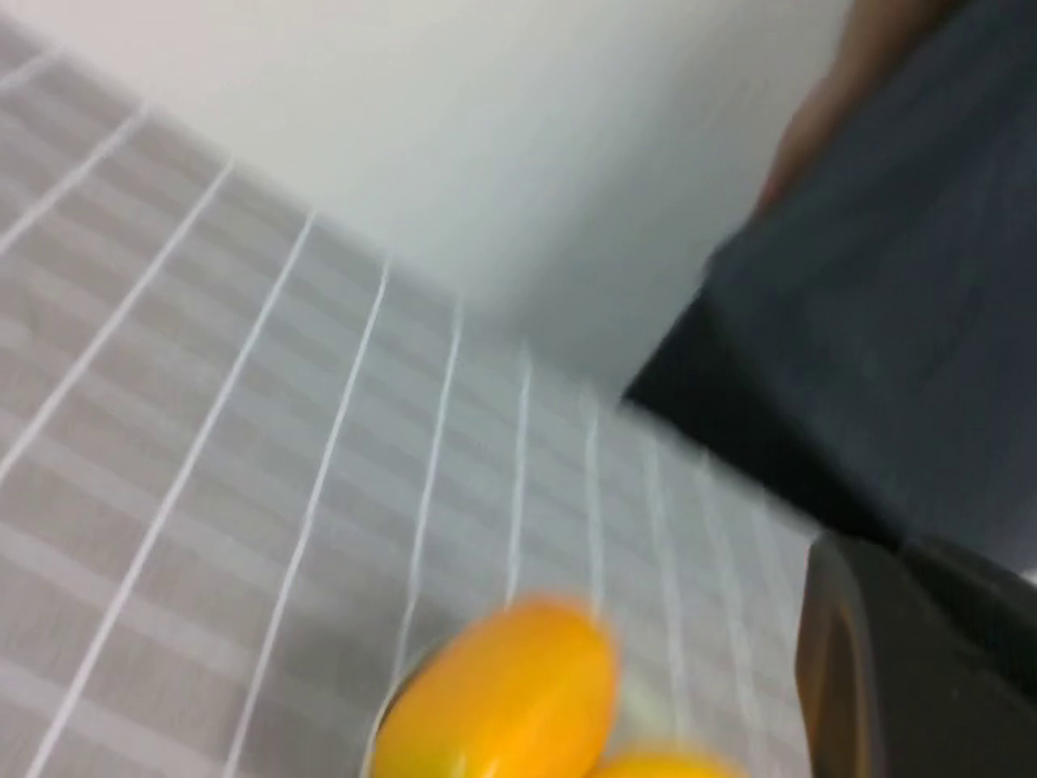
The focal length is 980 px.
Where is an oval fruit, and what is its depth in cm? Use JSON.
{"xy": [504, 702], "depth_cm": 29.5}
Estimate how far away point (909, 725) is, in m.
0.069
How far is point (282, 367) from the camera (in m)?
0.453
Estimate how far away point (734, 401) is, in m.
0.699
